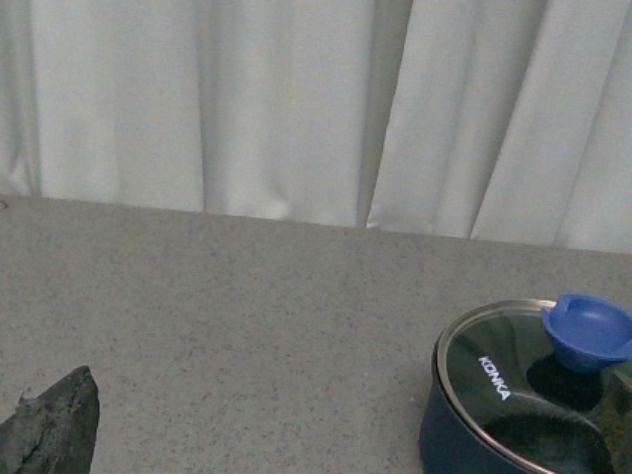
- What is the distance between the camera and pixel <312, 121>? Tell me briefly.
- Somewhere near 666 mm.
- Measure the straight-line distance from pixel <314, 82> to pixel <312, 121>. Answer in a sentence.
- The distance is about 43 mm.
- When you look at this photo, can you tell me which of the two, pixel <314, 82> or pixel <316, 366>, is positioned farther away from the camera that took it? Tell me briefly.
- pixel <314, 82>
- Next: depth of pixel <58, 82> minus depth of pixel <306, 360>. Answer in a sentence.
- The gap is 153 mm.
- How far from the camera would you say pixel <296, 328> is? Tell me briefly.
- Looks like 551 mm.
